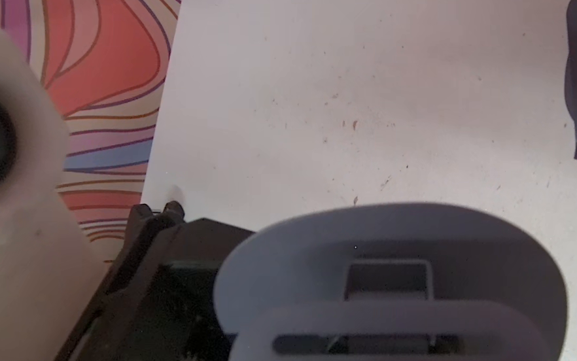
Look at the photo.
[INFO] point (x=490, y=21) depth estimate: 30.8 cm
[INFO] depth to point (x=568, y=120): 26.2 cm
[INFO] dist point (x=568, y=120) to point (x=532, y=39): 6.1 cm
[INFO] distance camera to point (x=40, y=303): 13.0 cm
